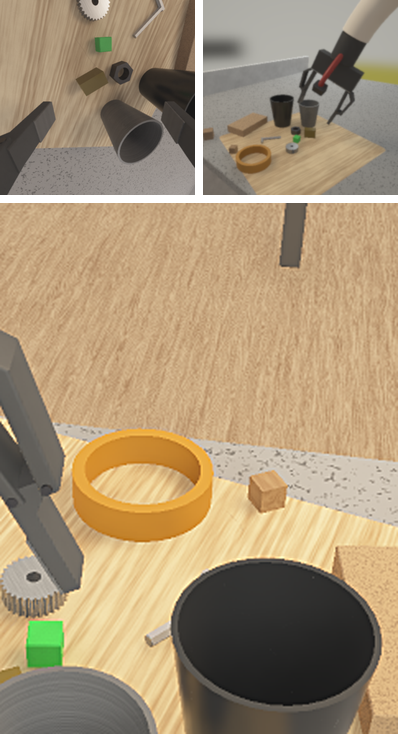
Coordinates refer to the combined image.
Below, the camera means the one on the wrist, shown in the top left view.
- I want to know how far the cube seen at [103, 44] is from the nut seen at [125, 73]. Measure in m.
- roughly 0.066 m
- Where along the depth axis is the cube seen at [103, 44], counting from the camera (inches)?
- roughly 6.5 in
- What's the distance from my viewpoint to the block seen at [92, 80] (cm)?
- roughly 17.1 cm
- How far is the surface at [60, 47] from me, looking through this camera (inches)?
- roughly 6.6 in
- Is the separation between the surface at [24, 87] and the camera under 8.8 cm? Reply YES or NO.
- NO
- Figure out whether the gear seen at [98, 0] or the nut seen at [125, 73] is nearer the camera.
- the gear
